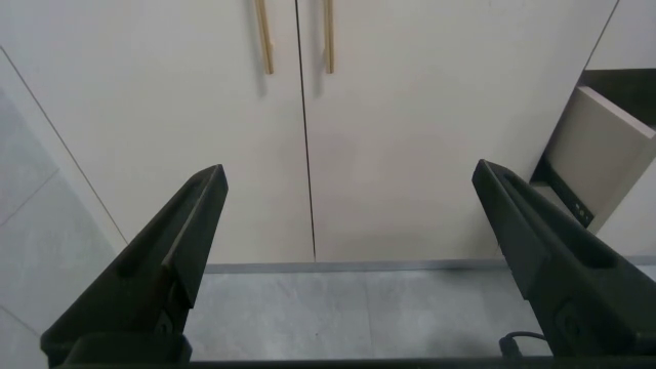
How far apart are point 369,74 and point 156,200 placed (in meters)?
0.442

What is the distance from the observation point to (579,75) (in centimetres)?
46.3

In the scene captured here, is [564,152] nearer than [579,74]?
No

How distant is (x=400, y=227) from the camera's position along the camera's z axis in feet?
2.155

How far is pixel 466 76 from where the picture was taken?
462 mm

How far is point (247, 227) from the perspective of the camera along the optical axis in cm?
65.5

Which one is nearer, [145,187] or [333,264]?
[145,187]

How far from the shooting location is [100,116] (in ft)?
1.647

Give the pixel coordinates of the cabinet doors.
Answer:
[411,133]

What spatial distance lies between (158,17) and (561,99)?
0.568 meters

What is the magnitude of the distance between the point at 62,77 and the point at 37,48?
1.61 inches

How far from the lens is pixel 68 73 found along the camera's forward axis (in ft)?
1.506

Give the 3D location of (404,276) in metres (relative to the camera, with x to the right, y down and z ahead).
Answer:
(0.190, 0.212, 0.812)

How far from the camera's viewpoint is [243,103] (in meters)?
0.486

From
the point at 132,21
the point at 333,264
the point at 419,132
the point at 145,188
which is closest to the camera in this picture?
the point at 132,21

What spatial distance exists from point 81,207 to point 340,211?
48.3 centimetres

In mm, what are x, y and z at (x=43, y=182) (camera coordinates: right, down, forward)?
(-460, -11, 536)

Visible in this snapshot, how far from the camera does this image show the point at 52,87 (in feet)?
1.550
